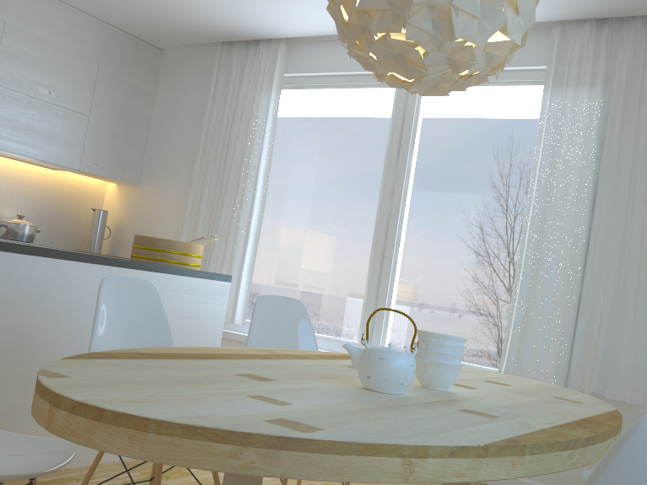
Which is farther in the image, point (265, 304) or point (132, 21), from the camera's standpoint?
point (132, 21)

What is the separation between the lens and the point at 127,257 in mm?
6112

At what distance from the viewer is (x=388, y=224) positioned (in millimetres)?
4953

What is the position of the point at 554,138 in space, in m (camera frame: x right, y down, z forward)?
(1.35, -0.60, 4.30)

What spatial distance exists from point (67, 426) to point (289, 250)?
13.6ft

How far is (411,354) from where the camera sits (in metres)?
1.91

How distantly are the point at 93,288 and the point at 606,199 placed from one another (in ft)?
8.87

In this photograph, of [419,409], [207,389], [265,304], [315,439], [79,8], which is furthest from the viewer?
[79,8]

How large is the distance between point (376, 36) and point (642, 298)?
2.50 meters

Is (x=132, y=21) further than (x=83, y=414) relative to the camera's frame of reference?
Yes

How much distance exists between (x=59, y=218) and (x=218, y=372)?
4.63 meters

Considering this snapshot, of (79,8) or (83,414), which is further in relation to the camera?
(79,8)

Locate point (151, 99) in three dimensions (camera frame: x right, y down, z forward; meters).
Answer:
(-1.42, -1.18, 6.17)

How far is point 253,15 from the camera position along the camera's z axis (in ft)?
16.5

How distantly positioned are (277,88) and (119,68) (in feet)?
4.42

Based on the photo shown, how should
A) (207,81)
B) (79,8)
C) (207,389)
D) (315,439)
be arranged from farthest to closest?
(207,81)
(79,8)
(207,389)
(315,439)

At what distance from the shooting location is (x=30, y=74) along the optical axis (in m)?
5.24

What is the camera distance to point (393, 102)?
503cm

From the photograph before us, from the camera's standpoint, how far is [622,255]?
13.0 ft

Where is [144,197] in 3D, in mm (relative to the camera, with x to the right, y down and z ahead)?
(-1453, -365, 6104)

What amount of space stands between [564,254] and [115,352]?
2.90m

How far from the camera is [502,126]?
181 inches

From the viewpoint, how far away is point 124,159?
236 inches
